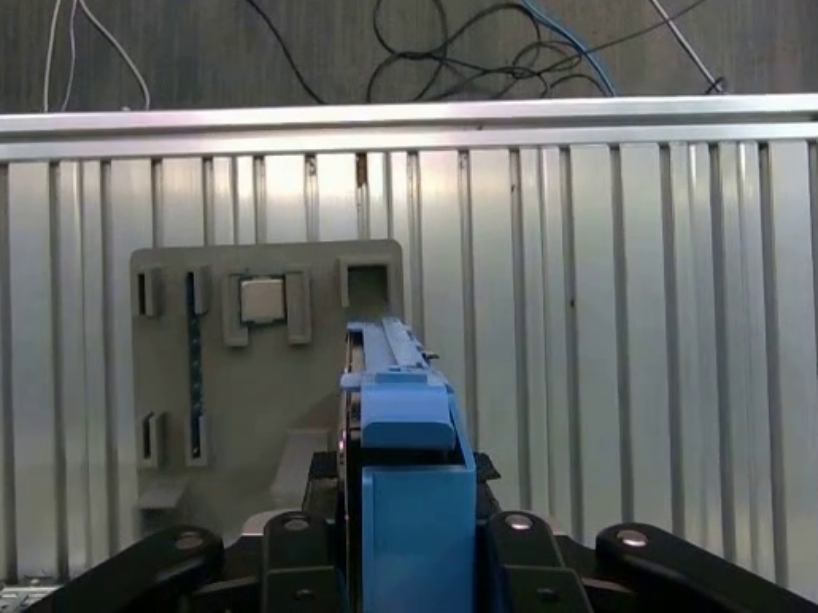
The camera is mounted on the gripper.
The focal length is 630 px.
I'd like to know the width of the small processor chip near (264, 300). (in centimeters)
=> I'd put it at 3.3 cm.
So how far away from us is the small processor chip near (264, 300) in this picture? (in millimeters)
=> The camera is 472 mm from the small processor chip near (264, 300).
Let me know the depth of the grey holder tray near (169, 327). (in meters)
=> The grey holder tray near (169, 327) sits about 0.479 m away.
